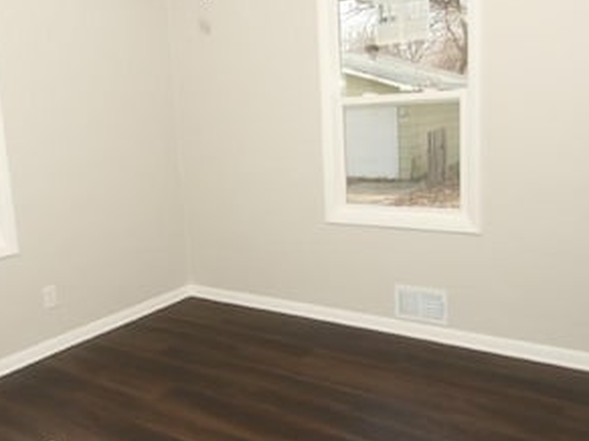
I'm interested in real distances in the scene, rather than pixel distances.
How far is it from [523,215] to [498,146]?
1.25 feet

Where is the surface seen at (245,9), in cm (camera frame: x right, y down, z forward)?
(-33, -140, 374)

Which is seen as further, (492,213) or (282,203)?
(282,203)

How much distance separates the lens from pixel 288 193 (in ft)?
12.7

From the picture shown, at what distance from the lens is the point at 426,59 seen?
3.32 metres

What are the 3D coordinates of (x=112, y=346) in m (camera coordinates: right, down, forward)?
(-1.14, 0.78, 3.54)

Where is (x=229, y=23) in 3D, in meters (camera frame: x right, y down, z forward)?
(-0.45, -1.34, 3.83)

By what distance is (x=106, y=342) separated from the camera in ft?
11.8

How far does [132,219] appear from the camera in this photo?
3953 millimetres

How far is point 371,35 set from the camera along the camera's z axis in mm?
3463

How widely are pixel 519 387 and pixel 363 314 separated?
1052mm

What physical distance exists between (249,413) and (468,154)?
1.77 m

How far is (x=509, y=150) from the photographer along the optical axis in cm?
309

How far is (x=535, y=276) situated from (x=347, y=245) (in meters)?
1.09

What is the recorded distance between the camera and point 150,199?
408 centimetres

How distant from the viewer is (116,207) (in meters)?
3.82

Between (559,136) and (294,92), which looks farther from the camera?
(294,92)

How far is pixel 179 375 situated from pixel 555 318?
2.01 meters

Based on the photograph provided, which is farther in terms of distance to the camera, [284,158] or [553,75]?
[284,158]

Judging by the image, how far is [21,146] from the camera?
3.22 meters

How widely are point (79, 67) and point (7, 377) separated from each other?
1899 millimetres

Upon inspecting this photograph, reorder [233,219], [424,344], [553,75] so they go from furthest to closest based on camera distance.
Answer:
1. [233,219]
2. [424,344]
3. [553,75]

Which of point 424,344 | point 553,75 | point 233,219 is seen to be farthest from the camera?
point 233,219
